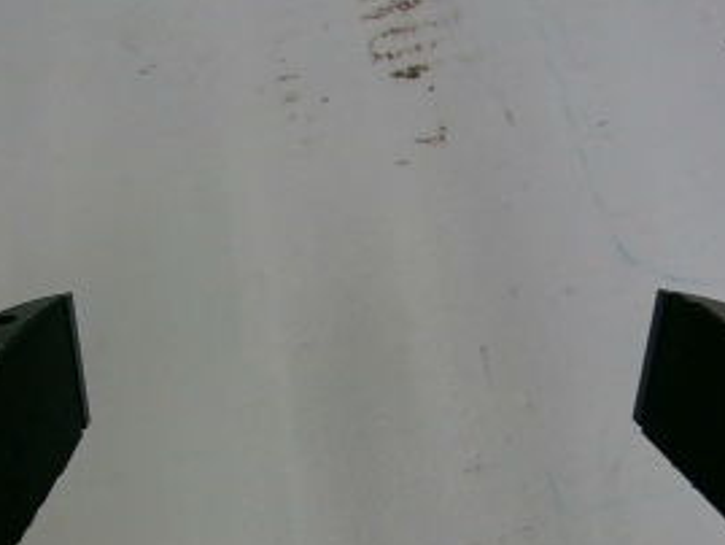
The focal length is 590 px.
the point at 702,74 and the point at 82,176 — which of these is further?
the point at 702,74

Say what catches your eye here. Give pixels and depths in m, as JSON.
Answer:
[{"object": "white table sheet", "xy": [332, 225], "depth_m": 0.246}]

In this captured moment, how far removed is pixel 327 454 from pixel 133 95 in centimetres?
17.8

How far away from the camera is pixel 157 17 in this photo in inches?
10.47

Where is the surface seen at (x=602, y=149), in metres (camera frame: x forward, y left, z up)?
(0.262, -0.101, 0.052)

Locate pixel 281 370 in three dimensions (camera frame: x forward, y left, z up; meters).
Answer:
(0.230, 0.032, -0.039)

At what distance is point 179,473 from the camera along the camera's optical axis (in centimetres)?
21.8

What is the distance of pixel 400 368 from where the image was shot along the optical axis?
0.764 feet

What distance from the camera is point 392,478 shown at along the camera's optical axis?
0.22 m

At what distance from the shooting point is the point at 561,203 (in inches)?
10.01

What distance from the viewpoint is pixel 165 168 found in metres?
0.25

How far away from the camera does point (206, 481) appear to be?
0.22 meters

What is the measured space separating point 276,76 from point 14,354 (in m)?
0.21

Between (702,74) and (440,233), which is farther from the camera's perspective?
(702,74)

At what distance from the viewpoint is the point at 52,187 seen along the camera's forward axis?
0.796 ft

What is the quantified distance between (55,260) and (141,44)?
108 mm

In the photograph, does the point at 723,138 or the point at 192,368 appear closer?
the point at 192,368

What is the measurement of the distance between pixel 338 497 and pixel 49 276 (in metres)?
0.15
